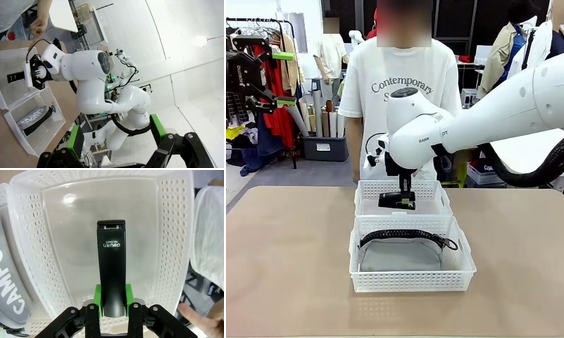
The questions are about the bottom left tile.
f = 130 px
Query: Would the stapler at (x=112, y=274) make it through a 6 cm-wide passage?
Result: yes
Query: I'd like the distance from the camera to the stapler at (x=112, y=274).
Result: That's 13.5 cm.
